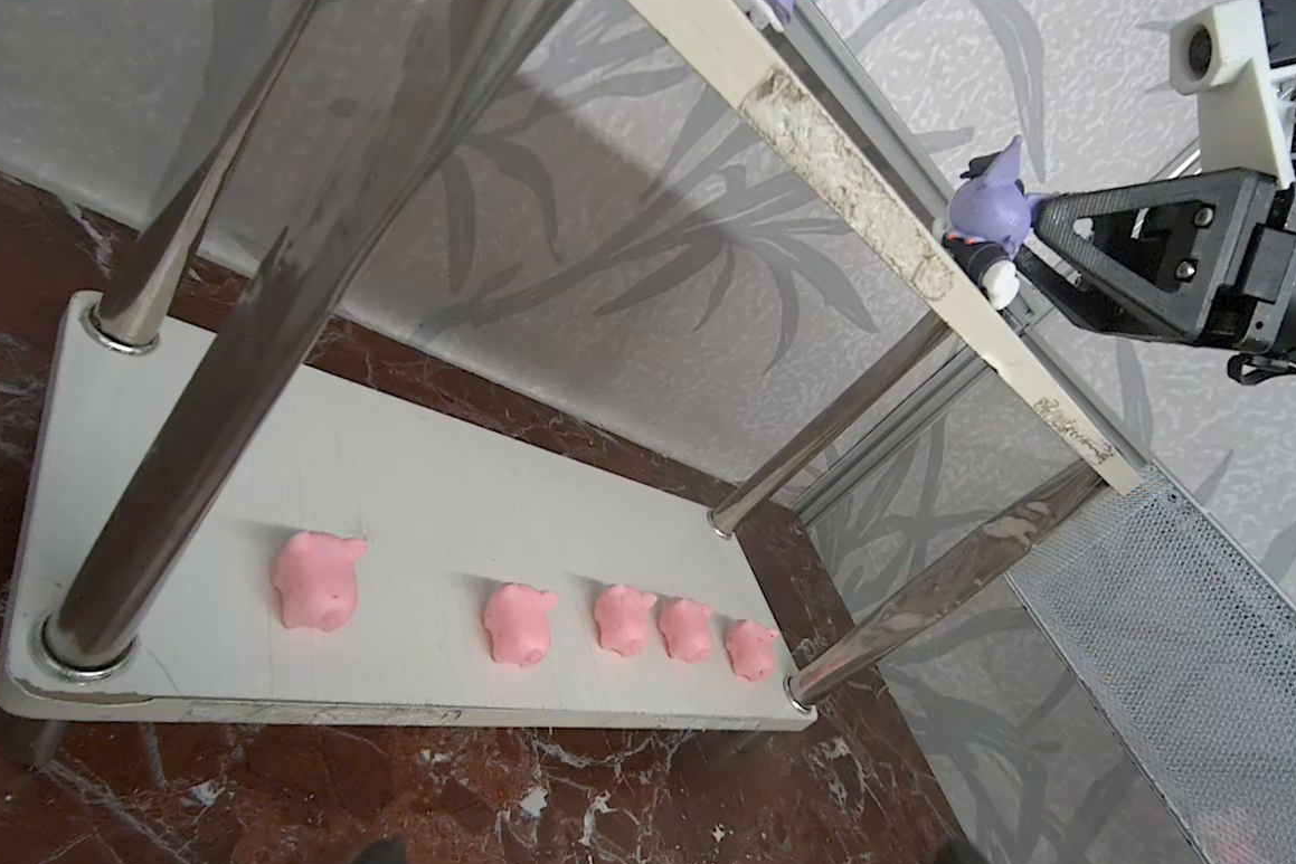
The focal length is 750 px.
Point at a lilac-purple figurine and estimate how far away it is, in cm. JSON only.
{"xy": [992, 209], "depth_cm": 31.4}
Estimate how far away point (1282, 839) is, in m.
0.650
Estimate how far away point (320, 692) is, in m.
0.313
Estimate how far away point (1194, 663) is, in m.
0.729
